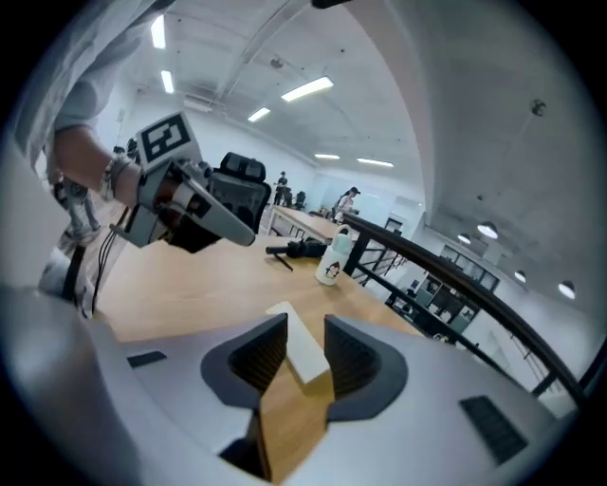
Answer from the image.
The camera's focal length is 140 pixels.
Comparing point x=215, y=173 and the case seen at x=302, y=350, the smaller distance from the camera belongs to the case seen at x=302, y=350.
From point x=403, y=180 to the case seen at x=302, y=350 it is 5.6m.
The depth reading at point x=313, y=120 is 3.7m.
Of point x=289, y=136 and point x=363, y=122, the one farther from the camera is point x=289, y=136.
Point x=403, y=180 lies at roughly 4.1m from the camera.
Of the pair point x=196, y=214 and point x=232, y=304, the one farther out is point x=232, y=304.
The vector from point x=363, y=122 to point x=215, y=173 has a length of 4.1m.
